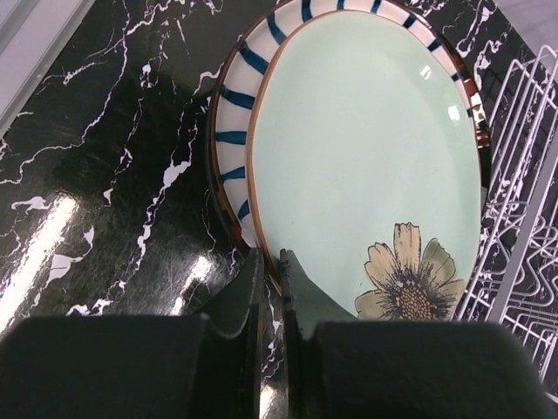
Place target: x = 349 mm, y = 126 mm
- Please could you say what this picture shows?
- It shows a gripper at the edge of some stacked plates on a black marbled surface, with a white wire rack beside them.
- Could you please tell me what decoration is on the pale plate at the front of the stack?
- It has a large flower with beige petals and a brown centre.
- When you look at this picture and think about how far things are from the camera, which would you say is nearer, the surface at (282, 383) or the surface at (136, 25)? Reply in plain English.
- The surface at (136, 25) is the nearer one.
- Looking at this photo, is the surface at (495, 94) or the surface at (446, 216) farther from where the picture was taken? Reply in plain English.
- I'd go with the surface at (495, 94).
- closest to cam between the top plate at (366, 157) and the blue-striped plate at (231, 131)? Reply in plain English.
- The blue-striped plate is the nearer one.
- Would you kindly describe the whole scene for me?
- A stack of plates sits on a dark, glossy surface with white marble-like veins, next to a white wire rack. The top plate is pale with a brown rim and a flower, and a plate with blue stripes around its rim shows beneath it. The dark fingers of a gripper reach in from the bottom of the view, close to the plates' edge.
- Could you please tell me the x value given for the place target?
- The x value of the place target is 349 mm.
